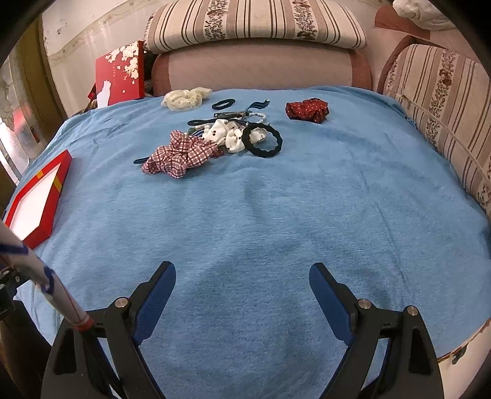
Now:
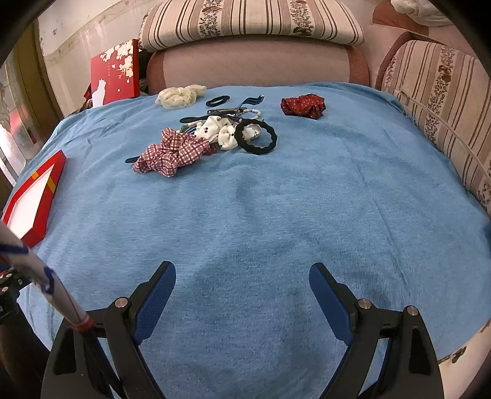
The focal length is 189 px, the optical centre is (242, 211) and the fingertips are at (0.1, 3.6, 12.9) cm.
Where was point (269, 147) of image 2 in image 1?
[275, 150]
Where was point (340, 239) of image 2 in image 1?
[344, 239]
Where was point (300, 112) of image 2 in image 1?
[305, 116]
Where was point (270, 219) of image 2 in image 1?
[277, 220]
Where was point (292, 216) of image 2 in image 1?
[298, 217]
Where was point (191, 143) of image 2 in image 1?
[200, 145]
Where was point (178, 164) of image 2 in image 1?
[187, 166]
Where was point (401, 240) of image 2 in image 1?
[401, 241]
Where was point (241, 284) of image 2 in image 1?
[251, 280]
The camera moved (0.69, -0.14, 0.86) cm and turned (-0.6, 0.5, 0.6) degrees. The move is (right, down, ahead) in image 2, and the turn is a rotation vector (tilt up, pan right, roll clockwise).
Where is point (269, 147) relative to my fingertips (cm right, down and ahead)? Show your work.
Same point in image 1: (275, 150)
Lens distortion: small
Without the rotation = (275, 150) rotated by (0.6, -0.5, -0.6) degrees = (273, 148)
Parallax in x = 273 - 269 = 4 px, too small to triangulate
Depth by eye ≈ 24.4 cm
Right of the camera ≈ 3.7 cm
Down from the camera ≈ -8.6 cm
Offset = (right, down, depth) - fingertips = (3.7, -8.6, 24.4) - (0.1, 3.6, 12.9) = (3.6, -12.2, 11.5) cm
Between the fingers? no
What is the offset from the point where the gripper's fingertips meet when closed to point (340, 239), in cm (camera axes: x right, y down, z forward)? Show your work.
Same point in image 1: (344, 239)
Lens distortion: too large to triangulate
Depth by eye ≈ 15.4 cm
Right of the camera ≈ 9.0 cm
Down from the camera ≈ 2.6 cm
Offset = (right, down, depth) - fingertips = (9.0, 2.6, 15.4) - (0.1, 3.6, 12.9) = (8.9, -1.0, 2.5) cm
Between the fingers? no
